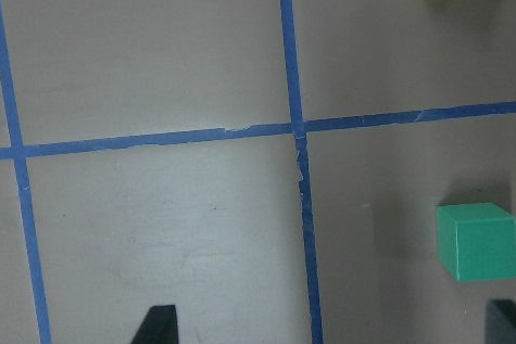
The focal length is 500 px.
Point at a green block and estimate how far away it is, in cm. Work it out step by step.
Location: (477, 233)
Opposite edges: (475, 204), (480, 279)
Span in pixels = √((480 − 475)² + (279 − 204)²) = 75 px
Physical span ≈ 6.1 cm
Depth = focal length × physical span / span in pixels = 500 × 6.1 / 75 = 40.7 cm
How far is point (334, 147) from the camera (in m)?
0.431
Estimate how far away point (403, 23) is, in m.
0.421
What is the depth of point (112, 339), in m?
0.448
